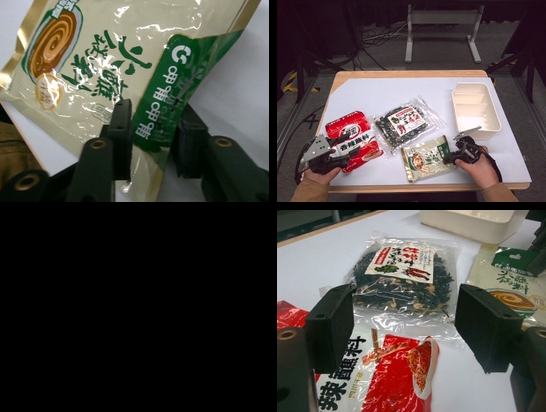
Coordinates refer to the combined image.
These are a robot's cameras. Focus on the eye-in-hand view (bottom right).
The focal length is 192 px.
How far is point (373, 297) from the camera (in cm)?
25.1
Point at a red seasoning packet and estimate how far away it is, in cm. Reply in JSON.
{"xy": [396, 377], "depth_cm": 18.0}
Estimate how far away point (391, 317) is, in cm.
23.8
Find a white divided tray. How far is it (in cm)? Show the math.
Location: (471, 223)
Endpoints: (422, 223), (521, 223)
Span in the image = 521 - 422 = 99 px
True span ≈ 22.3 cm
Depth = focal length * true span / span in the image = 192 * 22.3 / 99 = 43.2 cm
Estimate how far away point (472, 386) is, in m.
0.189
